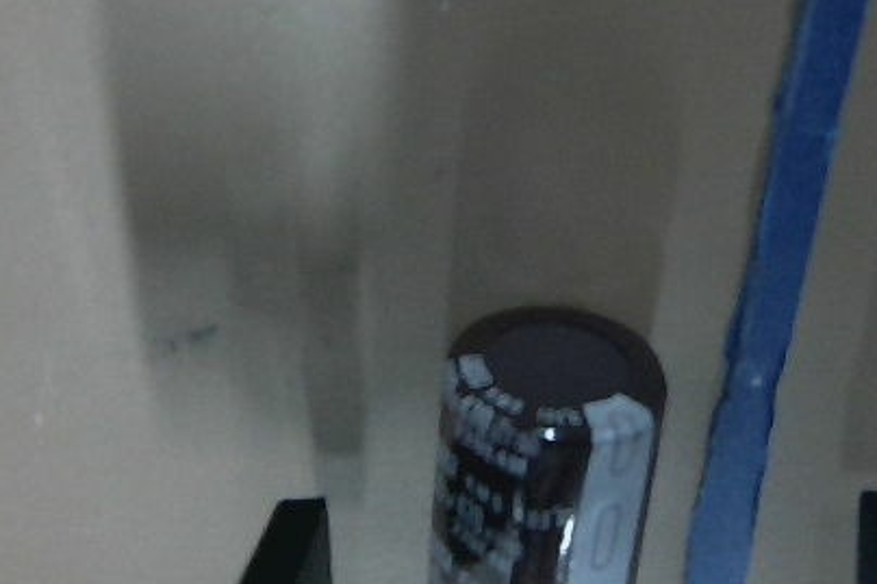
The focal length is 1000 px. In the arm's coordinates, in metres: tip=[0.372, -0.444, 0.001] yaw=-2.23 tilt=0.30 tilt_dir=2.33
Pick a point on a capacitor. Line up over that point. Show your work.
Capacitor: pixel (554, 394)
Where the gripper would land: (587, 531)
Error right in the image: about -0.006 m
Error up in the image: about 0.039 m
Image right, in the arm's axes = (cos(yaw), sin(yaw)) = (cos(-2.23), sin(-2.23)) = (-0.612, -0.790)
Image up, in the arm's axes = (-sin(yaw), cos(yaw)) = (0.790, -0.612)
Move = error right * image right + error up * image up = -0.006 * (-0.612, -0.790) + 0.039 * (0.790, -0.612) = (0.034, -0.019) m
New position = tip + move = (0.372, -0.444) + (0.034, -0.019) = (0.406, -0.463) m
Length of the move = sqrt(0.034^2 + (-0.019)^2) = 0.039 m
Lined up before the move (within 0.02 m)? 0.039 >= 0.02, so no
